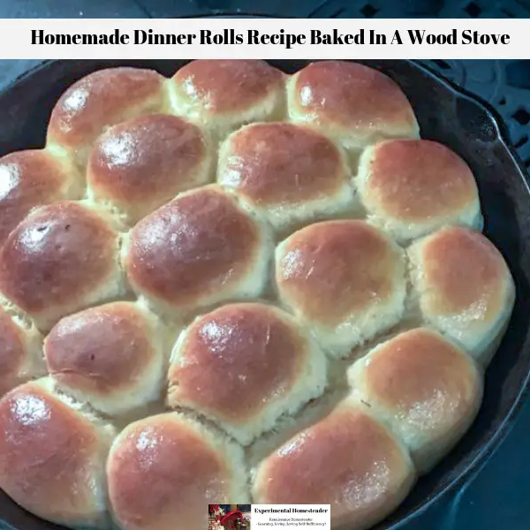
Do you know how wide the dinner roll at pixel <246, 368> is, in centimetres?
6.9 centimetres
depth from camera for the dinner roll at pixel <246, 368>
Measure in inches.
20.4 inches
